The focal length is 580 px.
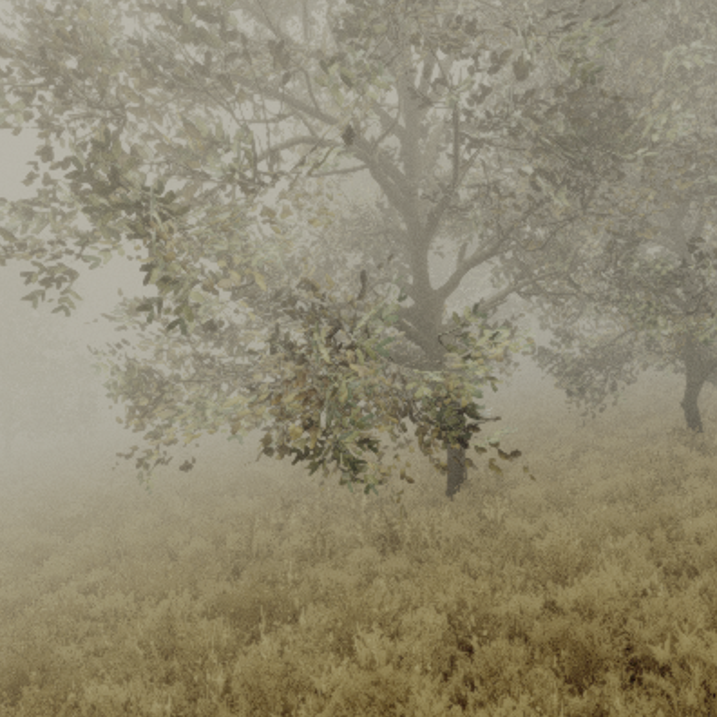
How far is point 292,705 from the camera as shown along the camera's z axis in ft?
15.7

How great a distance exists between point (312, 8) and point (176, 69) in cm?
784

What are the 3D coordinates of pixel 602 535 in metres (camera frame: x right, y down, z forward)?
(3.27, 2.36, 7.50)

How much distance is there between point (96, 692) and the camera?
18.3 ft

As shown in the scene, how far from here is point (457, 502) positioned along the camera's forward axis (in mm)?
9445

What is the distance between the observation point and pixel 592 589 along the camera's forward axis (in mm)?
5397

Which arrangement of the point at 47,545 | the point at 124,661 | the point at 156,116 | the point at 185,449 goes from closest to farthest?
1. the point at 124,661
2. the point at 156,116
3. the point at 47,545
4. the point at 185,449

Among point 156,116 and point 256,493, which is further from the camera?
point 256,493

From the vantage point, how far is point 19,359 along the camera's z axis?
108 feet

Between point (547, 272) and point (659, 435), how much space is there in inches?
221

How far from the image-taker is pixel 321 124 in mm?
11529

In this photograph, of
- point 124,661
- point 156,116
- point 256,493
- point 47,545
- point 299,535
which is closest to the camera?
point 124,661

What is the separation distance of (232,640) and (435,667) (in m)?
2.22

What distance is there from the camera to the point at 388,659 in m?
5.26

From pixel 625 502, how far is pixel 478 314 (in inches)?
152

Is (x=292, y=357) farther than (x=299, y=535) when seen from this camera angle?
No

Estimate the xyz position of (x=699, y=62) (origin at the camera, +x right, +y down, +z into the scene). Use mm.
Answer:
(4728, -4079, 7584)

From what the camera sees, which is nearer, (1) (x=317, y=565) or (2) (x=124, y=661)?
(2) (x=124, y=661)

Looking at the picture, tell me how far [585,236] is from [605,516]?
28.1ft

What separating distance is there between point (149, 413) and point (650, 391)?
62.0ft

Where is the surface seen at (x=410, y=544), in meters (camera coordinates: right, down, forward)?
(0.77, 2.63, 8.18)

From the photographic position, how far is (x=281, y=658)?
19.0ft

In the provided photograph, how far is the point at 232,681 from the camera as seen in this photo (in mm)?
5238
